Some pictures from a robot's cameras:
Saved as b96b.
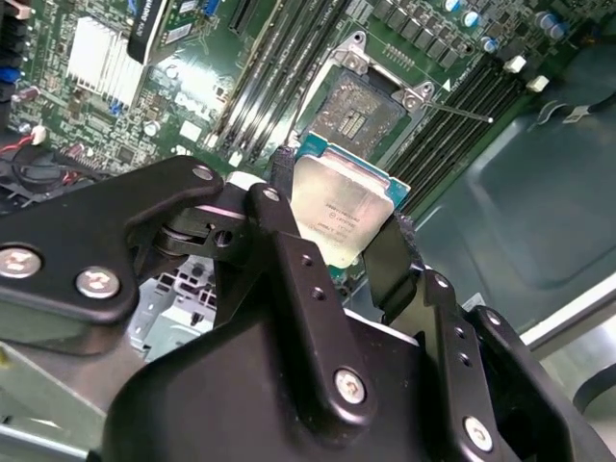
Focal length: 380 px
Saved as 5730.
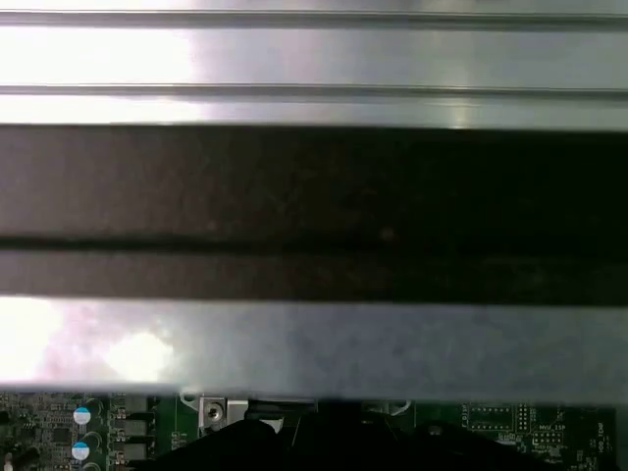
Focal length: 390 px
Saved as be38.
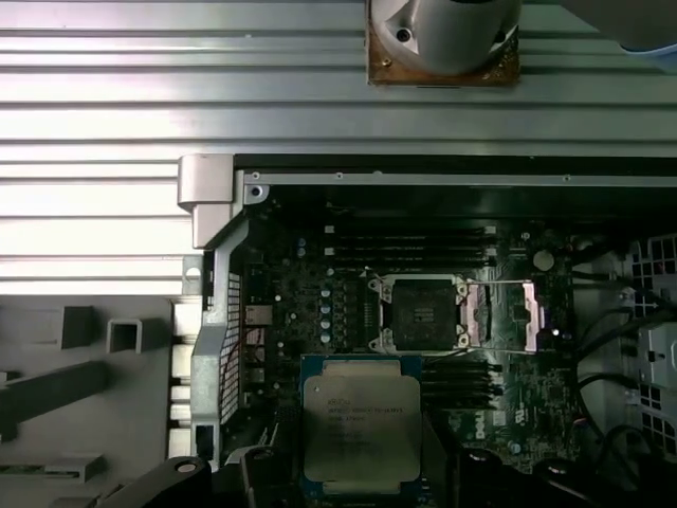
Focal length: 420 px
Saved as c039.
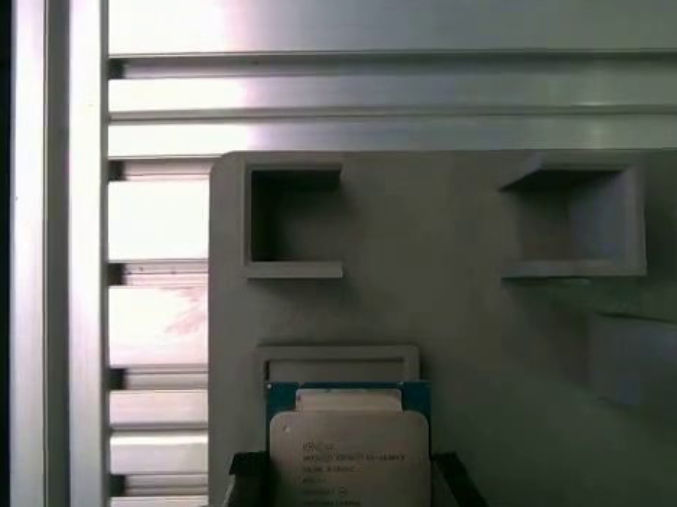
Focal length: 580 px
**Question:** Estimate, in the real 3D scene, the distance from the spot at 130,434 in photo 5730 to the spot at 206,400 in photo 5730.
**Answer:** 0.035m

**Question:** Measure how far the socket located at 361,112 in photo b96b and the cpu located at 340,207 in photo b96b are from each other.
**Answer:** 0.138m

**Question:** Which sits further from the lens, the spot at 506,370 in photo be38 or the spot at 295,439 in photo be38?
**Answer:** the spot at 506,370 in photo be38

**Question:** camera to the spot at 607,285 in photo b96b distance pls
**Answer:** 0.147m

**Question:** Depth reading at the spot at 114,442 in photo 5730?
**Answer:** 0.173m

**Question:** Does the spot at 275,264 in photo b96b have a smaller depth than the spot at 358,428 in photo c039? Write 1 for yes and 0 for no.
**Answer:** 1

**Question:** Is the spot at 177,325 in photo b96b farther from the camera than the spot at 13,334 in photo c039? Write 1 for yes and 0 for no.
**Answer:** 1

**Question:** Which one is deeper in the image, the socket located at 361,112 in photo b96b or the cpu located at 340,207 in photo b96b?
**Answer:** the socket

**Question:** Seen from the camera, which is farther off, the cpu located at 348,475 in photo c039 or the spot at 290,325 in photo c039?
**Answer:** the spot at 290,325 in photo c039

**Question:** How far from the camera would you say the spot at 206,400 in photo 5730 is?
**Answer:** 0.170m

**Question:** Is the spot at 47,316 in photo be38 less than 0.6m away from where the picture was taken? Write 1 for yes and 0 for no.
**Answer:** 1

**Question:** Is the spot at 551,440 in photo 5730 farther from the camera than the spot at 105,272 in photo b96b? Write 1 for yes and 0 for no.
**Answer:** 1

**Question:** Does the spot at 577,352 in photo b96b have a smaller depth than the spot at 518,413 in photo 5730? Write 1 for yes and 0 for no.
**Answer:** 0

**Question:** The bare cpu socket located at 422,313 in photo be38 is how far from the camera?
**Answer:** 0.389m

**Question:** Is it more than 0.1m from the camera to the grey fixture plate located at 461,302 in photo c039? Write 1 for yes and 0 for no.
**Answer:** 1

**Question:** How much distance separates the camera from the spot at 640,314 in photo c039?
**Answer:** 0.218m

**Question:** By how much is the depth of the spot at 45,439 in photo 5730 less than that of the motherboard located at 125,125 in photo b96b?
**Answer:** 0.104m

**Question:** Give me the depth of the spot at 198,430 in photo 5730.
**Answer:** 0.170m

